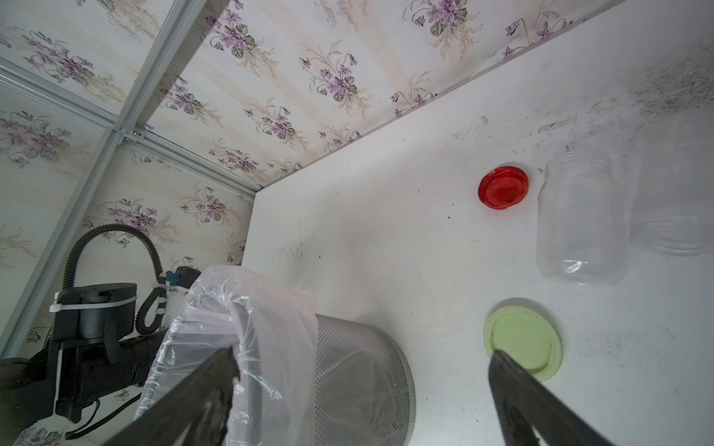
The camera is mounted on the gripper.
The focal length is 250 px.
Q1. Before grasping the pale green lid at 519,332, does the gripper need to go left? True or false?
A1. False.

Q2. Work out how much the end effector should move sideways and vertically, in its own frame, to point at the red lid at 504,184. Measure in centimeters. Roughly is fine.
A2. Right: 21cm and down: 3cm.

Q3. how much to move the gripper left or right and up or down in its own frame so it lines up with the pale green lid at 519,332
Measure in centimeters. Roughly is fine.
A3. Right: 19cm and down: 16cm.

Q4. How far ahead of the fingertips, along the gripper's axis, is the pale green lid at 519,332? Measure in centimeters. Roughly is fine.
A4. Around 16cm.

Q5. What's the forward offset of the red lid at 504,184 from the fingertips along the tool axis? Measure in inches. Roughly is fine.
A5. Around 12in.

